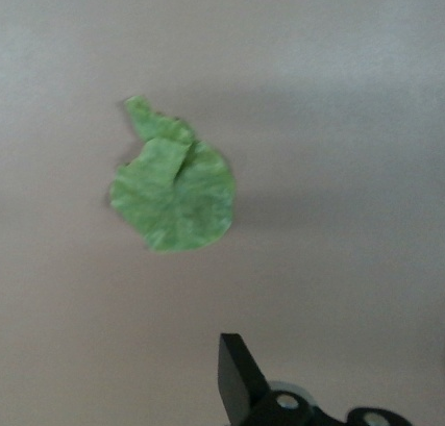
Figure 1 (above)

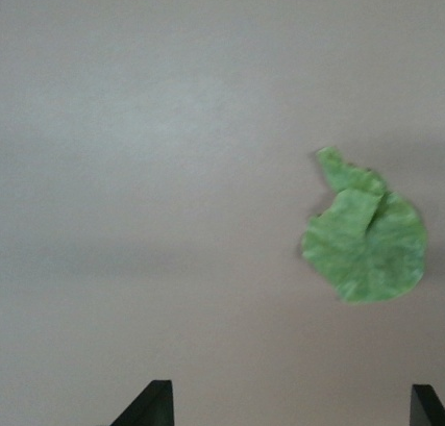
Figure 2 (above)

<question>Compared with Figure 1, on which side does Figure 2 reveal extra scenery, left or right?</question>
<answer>Left</answer>
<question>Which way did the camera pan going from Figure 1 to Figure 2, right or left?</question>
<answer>Left</answer>
